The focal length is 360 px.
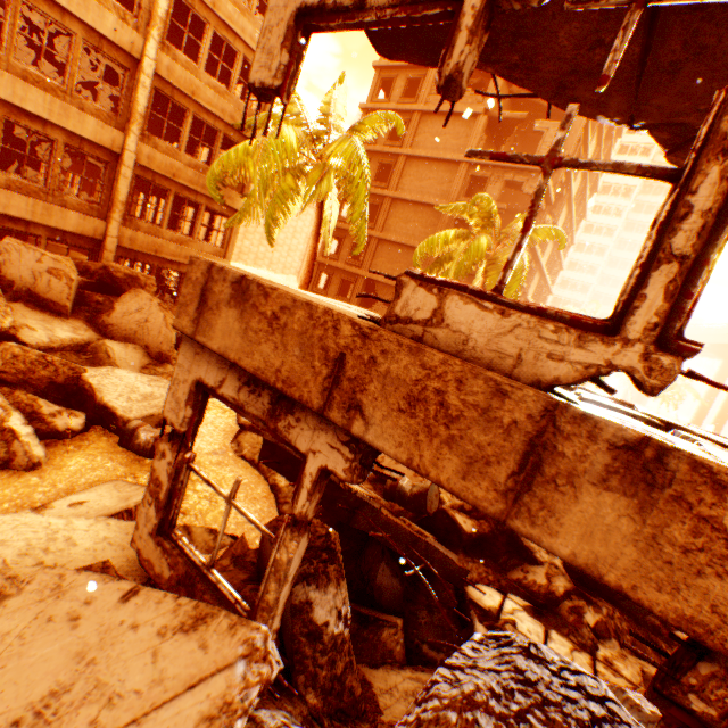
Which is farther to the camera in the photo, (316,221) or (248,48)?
(248,48)

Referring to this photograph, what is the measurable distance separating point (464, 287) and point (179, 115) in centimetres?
2101

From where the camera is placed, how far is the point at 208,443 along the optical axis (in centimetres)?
773

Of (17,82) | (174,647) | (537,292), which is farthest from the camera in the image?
(537,292)

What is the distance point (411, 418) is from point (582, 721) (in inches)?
87.4

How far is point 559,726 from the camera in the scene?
2.23m

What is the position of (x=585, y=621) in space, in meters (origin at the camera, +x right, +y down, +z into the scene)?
(3.02, 3.52, 4.97)

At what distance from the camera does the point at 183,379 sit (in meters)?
3.34

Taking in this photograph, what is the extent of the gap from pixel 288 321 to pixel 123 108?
48.5 feet

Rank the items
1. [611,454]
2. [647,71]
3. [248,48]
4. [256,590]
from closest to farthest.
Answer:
[611,454] < [647,71] < [256,590] < [248,48]

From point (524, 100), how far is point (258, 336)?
107 ft

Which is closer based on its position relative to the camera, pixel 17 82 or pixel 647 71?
pixel 647 71

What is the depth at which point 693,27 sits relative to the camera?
8.28ft

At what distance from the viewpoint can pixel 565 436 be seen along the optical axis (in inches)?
66.6

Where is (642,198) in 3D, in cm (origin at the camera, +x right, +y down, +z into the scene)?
(4412, -2626, 5775)

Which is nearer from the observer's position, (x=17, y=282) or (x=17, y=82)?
(x=17, y=282)

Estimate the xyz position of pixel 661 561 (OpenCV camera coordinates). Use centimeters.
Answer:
(123, 82, 151)

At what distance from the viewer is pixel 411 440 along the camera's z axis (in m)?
2.08

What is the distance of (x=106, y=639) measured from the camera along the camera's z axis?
199cm

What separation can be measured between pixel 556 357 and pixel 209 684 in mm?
2448

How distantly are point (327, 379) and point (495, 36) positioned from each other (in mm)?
3345

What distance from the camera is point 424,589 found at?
17.1 feet

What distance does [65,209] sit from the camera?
1190 centimetres
